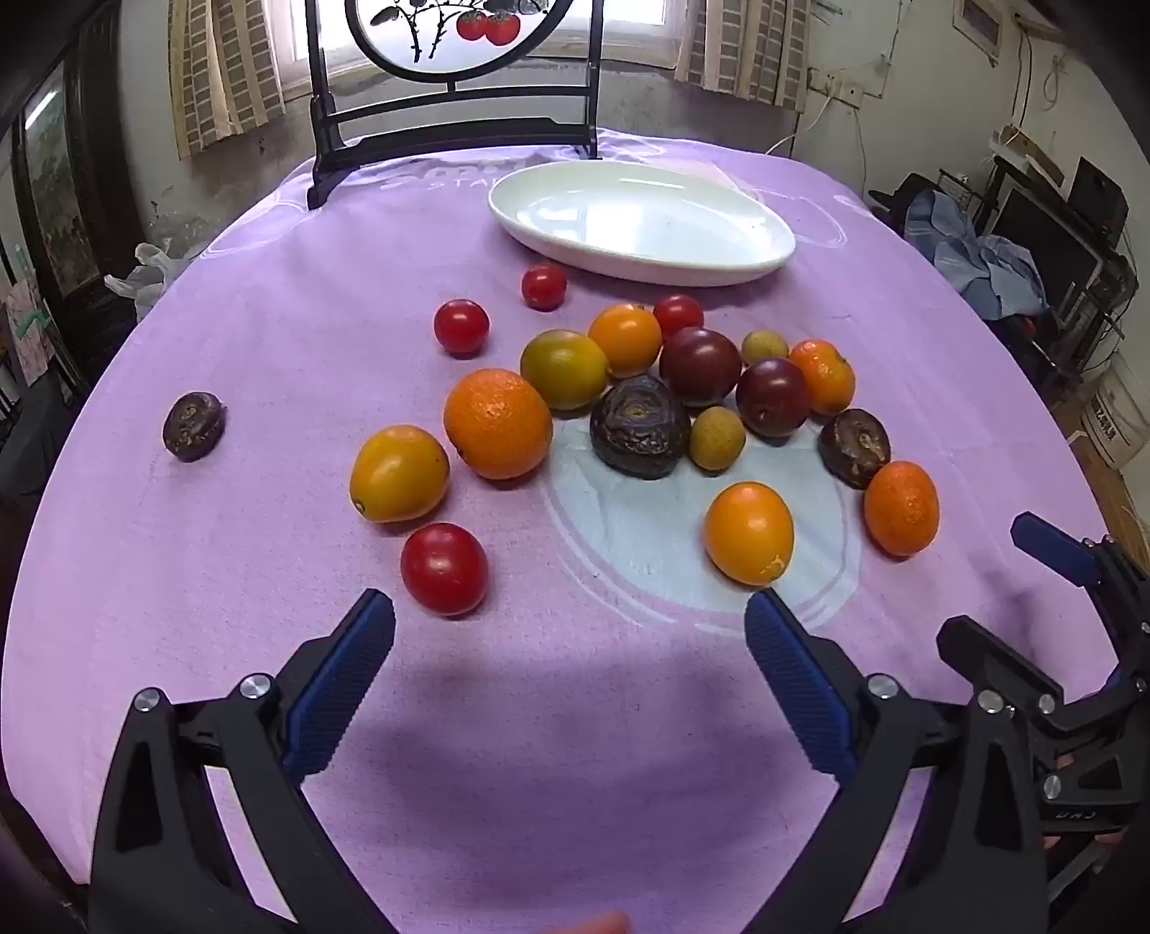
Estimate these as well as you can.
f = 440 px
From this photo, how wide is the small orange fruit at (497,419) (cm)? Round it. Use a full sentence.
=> The width across the small orange fruit at (497,419) works out to 4 cm.
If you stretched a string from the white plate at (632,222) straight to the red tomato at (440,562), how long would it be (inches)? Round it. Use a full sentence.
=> The white plate at (632,222) and the red tomato at (440,562) sit about 13 in from each other.
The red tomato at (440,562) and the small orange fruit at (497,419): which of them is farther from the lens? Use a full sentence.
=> Of the red tomato at (440,562) and the small orange fruit at (497,419), the more distant from the viewpoint is the small orange fruit.
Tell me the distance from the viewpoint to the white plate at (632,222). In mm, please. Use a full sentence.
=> The estimated depth of the white plate at (632,222) from the camera is 338 mm.
